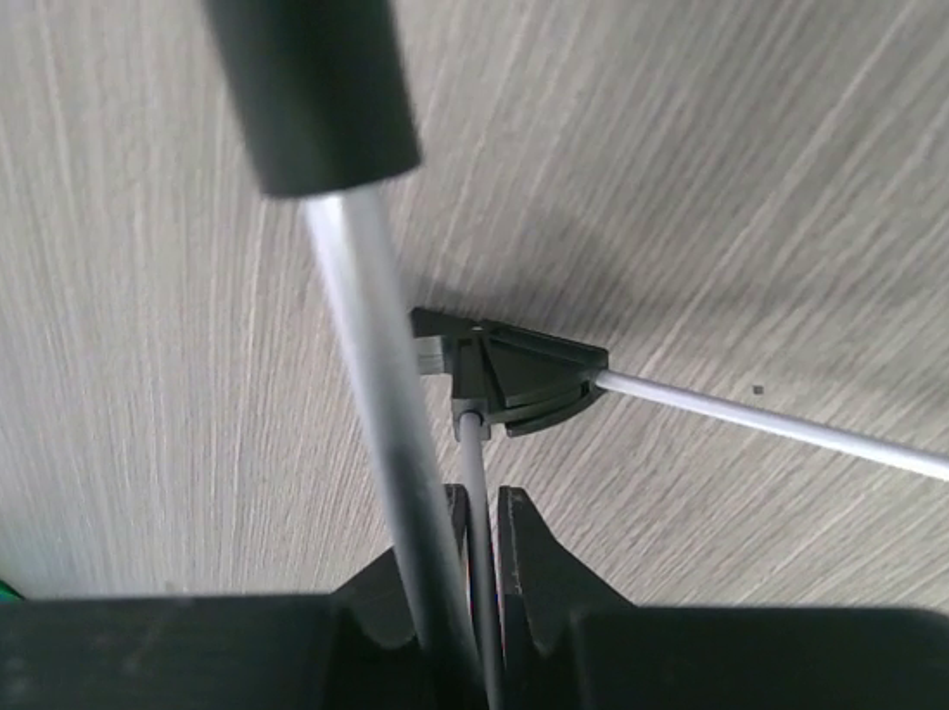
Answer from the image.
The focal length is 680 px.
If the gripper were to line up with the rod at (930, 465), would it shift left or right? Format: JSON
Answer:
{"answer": "right"}
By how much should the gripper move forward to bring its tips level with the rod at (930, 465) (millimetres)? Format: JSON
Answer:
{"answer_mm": 18}
